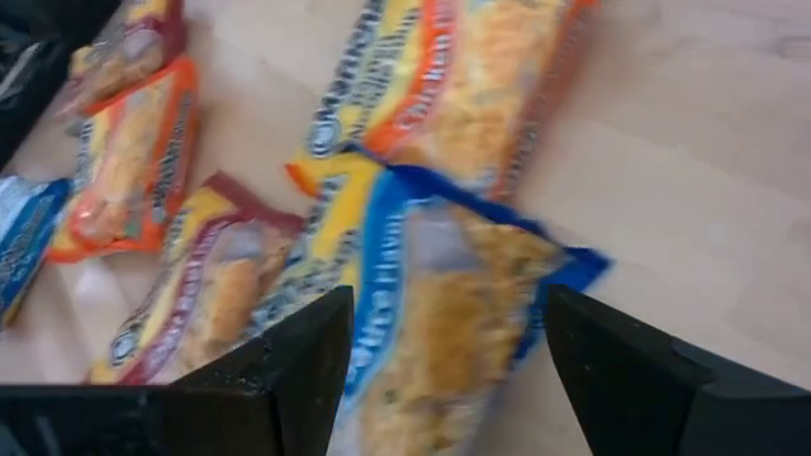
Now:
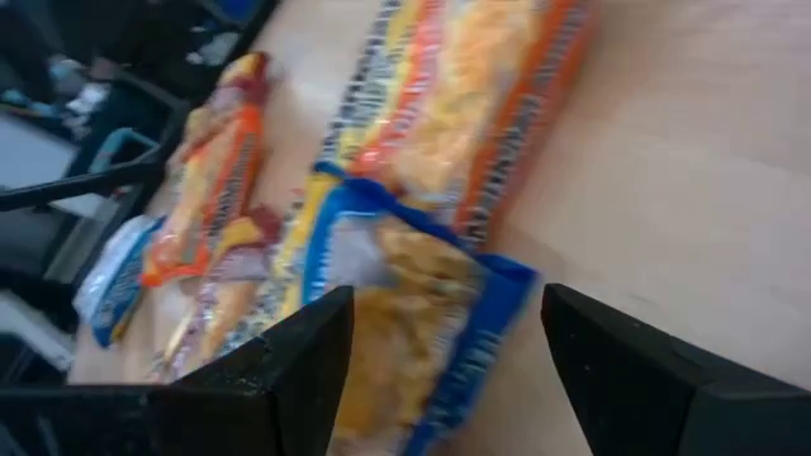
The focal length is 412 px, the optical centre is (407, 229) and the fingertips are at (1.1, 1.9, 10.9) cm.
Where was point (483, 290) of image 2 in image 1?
[556, 271]
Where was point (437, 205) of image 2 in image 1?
[475, 190]
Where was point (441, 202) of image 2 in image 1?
[477, 187]
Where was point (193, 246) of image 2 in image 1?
[136, 218]
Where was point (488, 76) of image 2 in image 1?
[515, 76]
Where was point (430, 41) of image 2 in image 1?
[442, 30]
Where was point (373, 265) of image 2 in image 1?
[456, 251]
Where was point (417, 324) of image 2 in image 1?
[499, 300]
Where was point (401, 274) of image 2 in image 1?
[486, 259]
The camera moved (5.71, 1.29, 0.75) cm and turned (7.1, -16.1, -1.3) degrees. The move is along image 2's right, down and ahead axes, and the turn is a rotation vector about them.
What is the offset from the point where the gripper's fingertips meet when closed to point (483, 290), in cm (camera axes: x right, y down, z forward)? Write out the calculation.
Match in image 1: (556, 271)
Lens distortion: small
With the camera's turn undone = (556, 271) rotated by (-7.1, 16.1, 1.3) degrees = (710, 341)
Shift in x = 710 - 483 = 227 px
Pixels from centre = 710 - 407 = 303 px
Depth = (focal length * move right - pixels from centre * move ahead) / shift = (412 * 5.71 - 303 * 0.75) / 227 = (2352.52 - 227.25) / 227 = 2125.27 / 227 = 9.4 cm
Right of the camera = (x - centre x) * depth / focal length = (483 - 407) * 9.4 / 412 = 1.7 cm
Down from the camera = (y - centre y) * depth / focal length = (290 - 229) * 9.4 / 412 = 1.4 cm
From the fingertips = (right, down, depth) - fingertips = (1.7, 1.4, 9.4) - (1.1, 1.9, 10.9) = (0.6, -0.5, -1.5) cm
Is that point where the fingertips would close? yes
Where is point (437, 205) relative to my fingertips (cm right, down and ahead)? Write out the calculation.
Match in image 1: (475, 190)
Lens distortion: small
With the camera's turn undone = (475, 190) rotated by (-7.1, 16.1, 1.3) degrees = (603, 243)
Shift in x = 603 - 437 = 166 px
Pixels from centre = 603 - 407 = 196 px
Depth = (focal length * move right - pixels from centre * move ahead) / shift = (412 * 5.71 - 196 * 0.75) / 166 = (2352.52 - 147) / 166 = 2205.52 / 166 = 13.3 cm
Right of the camera = (x - centre x) * depth / focal length = (437 - 407) * 13.3 / 412 = 1.0 cm
Down from the camera = (y - centre y) * depth / focal length = (205 - 229) * 13.3 / 412 = -0.8 cm
From the fingertips = (right, down, depth) - fingertips = (1.0, -0.8, 13.3) - (1.1, 1.9, 10.9) = (-0.1, -2.7, 2.4) cm
Is that point where the fingertips would close? no
